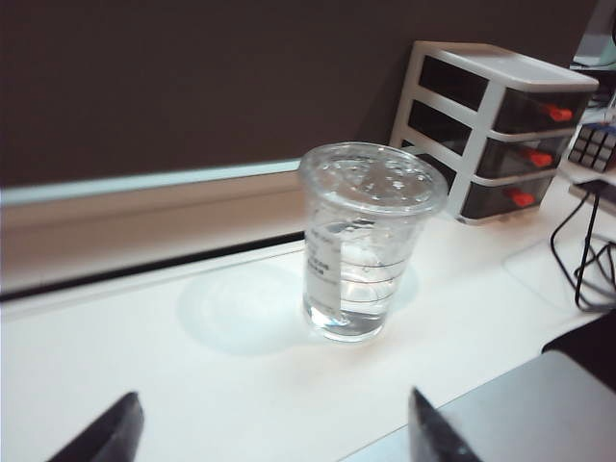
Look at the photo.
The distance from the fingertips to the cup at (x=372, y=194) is seventeen centimetres.
